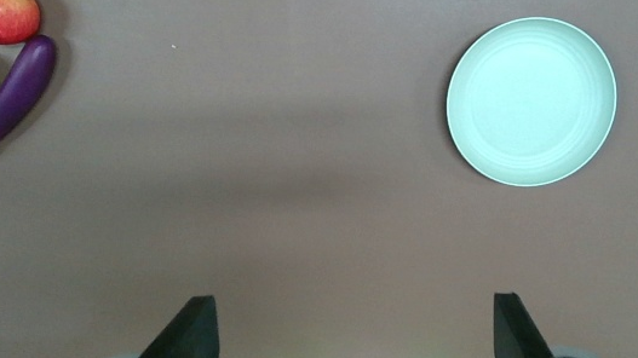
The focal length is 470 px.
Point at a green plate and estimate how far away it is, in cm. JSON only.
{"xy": [530, 105], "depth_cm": 63.1}
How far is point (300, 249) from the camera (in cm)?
68.0
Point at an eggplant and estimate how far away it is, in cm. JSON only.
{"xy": [29, 75], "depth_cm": 58.9}
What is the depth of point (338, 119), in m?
0.640
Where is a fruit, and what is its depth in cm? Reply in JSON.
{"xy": [16, 6], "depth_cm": 55.4}
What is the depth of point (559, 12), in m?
0.609
